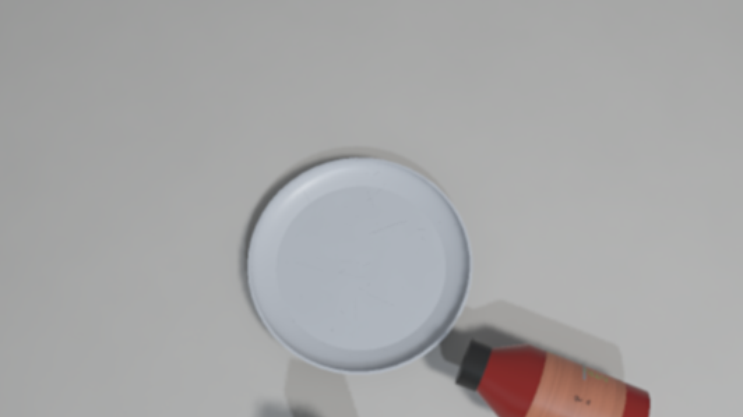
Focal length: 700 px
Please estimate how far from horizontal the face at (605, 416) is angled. 8°
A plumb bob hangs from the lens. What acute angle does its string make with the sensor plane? 70°
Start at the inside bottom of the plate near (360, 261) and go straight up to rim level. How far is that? 10 millimetres
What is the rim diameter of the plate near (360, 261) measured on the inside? 143 millimetres
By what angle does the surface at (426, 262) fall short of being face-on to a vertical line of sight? 0°
